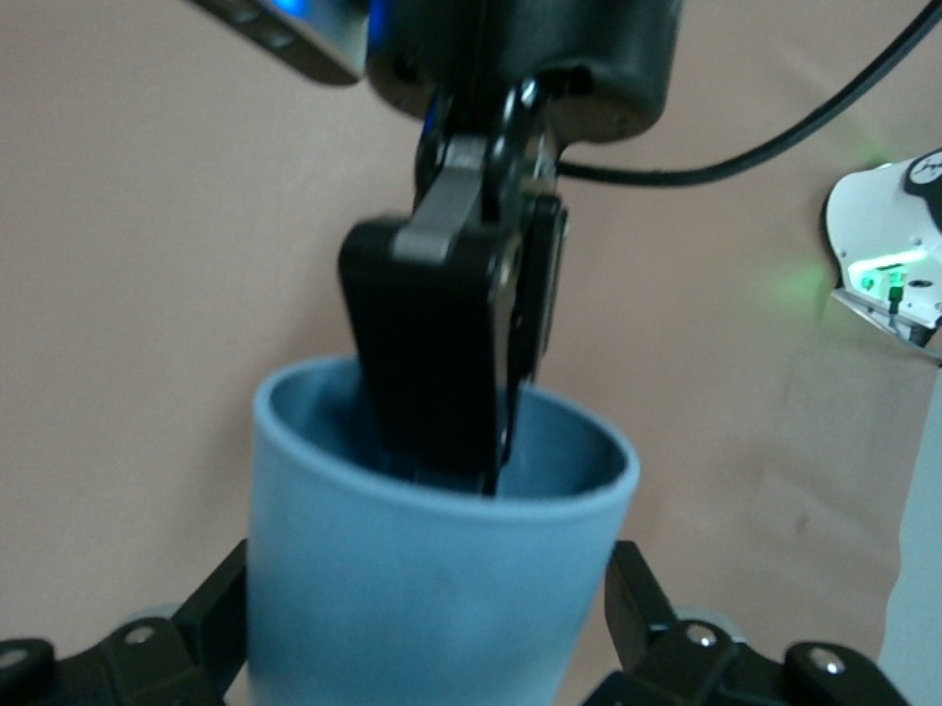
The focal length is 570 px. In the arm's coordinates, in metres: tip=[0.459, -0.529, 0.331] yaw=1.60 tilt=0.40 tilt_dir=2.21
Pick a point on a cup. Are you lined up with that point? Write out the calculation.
Cup: pixel (429, 590)
Where the gripper would land: (439, 574)
Offset right in the image: about -0.019 m
Offset up in the image: about 0.012 m, ignoring height (the point only appears below the landing spot because of the viewpoint)
Image right, in the arm's axes = (cos(yaw), sin(yaw)) = (cos(1.60), sin(1.60)) = (-0.029, 1.000)
Image up, in the arm's axes = (-sin(yaw), cos(yaw)) = (-1.000, -0.029)
Move = offset right * image right + offset up * image up = -0.019 * (-0.029, 1.000) + 0.012 * (-1.000, -0.029) = (-0.011, -0.019) m
Target = tip + move = (0.459, -0.529) + (-0.011, -0.019) = (0.448, -0.548) m
Length of the move = sqrt((-0.011)^2 + (-0.019)^2) = 0.022 m
Lined up (within 0.02 m)? 0.022 >= 0.02, so no
